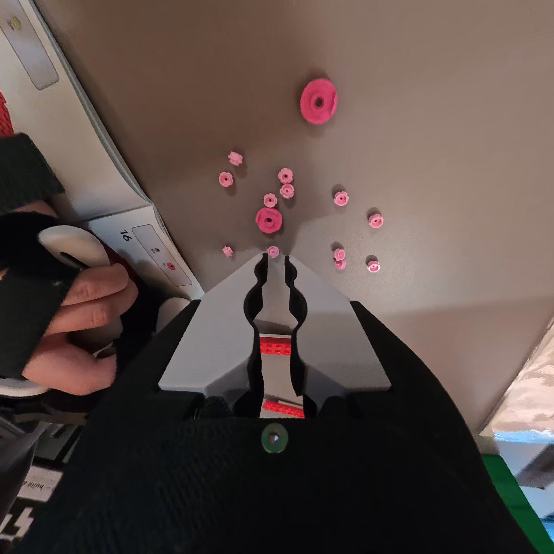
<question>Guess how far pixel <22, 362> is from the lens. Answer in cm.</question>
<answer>roughly 11.3 centimetres</answer>
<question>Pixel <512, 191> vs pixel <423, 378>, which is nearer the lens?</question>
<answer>pixel <423, 378></answer>
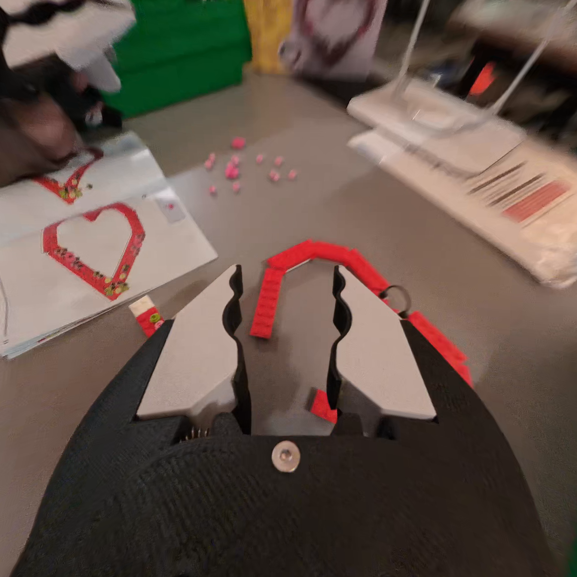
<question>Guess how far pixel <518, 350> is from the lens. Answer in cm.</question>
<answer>roughly 19.8 centimetres</answer>
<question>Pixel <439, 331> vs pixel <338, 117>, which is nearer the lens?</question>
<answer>pixel <439, 331></answer>
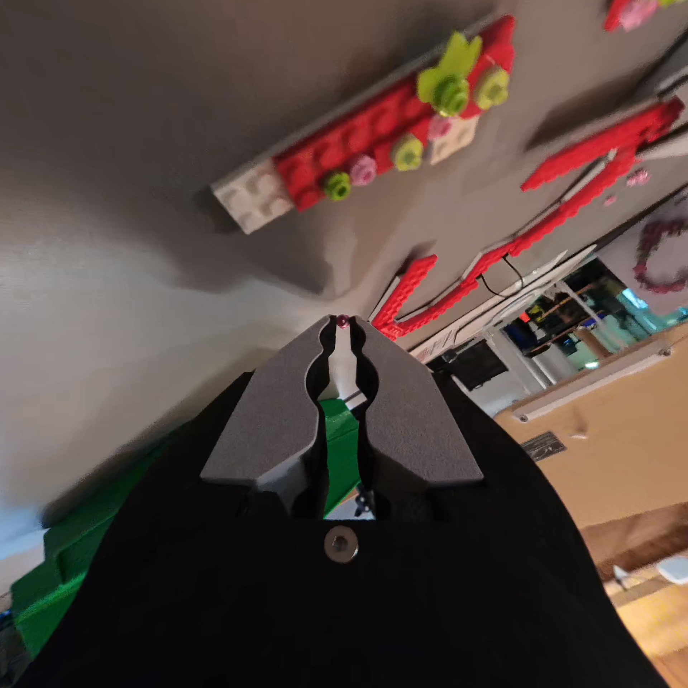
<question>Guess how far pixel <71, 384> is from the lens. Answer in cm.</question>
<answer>roughly 10.4 centimetres</answer>
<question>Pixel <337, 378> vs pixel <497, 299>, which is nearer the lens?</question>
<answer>pixel <337, 378></answer>
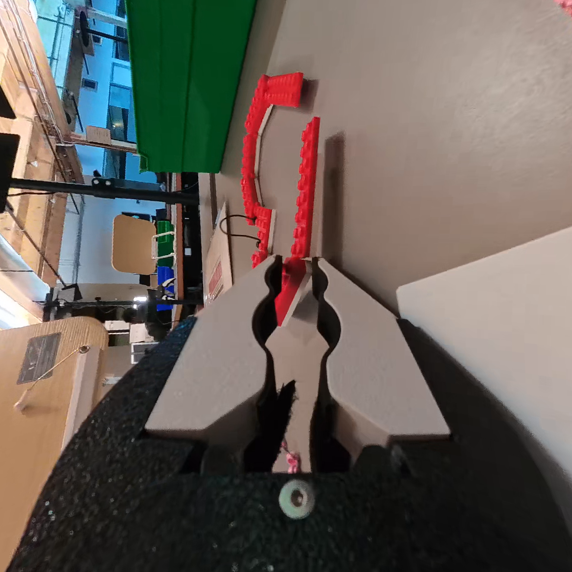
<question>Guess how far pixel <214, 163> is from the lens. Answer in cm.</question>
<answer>roughly 41.1 centimetres</answer>
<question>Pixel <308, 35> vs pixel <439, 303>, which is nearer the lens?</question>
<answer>pixel <439, 303></answer>
